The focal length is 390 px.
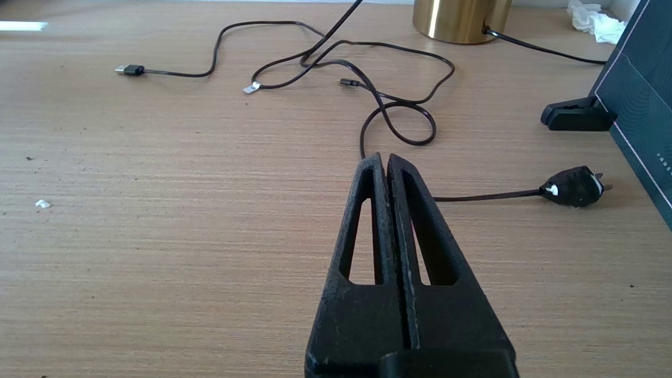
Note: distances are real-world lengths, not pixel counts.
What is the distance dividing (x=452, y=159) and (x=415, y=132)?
0.152 feet

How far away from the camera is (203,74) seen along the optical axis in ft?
1.404

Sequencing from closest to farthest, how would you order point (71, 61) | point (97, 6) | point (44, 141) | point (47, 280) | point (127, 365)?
1. point (127, 365)
2. point (47, 280)
3. point (44, 141)
4. point (71, 61)
5. point (97, 6)

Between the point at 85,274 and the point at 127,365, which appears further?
the point at 85,274

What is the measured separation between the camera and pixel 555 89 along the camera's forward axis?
40.3cm

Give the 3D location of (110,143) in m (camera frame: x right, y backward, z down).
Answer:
(-0.207, -0.361, -0.042)

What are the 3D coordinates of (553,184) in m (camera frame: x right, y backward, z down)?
(0.173, -0.297, -0.004)

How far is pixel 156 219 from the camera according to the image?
0.301 meters

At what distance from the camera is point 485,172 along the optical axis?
327mm

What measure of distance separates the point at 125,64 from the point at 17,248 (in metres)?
0.249

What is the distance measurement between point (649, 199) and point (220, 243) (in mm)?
346

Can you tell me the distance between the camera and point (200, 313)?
249 mm

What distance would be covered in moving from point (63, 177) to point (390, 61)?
34.4 centimetres

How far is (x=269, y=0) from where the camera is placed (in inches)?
21.82

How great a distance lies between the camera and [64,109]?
39.7cm

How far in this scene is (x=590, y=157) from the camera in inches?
13.27

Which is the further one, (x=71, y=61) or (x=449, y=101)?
(x=71, y=61)

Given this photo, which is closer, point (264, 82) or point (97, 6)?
point (264, 82)

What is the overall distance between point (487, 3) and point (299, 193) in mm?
316

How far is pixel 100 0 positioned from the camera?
1.856 ft

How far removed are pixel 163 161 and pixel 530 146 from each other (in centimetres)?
33.2

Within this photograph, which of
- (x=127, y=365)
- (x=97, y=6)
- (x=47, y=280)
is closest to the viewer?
(x=127, y=365)

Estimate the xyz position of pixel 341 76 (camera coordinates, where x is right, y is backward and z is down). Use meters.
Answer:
(0.007, -0.424, -0.126)
